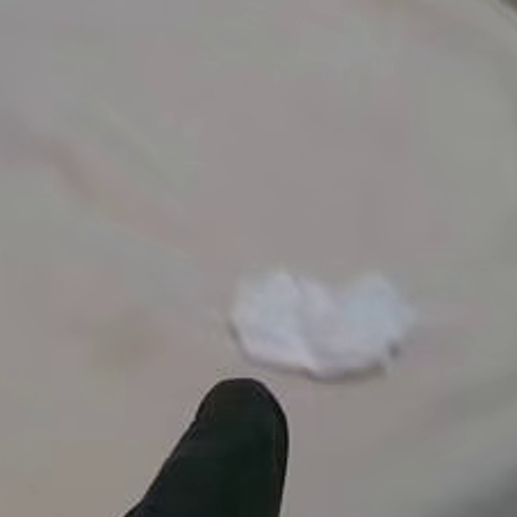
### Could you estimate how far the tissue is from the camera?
14.6 inches

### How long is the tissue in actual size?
2.8 inches

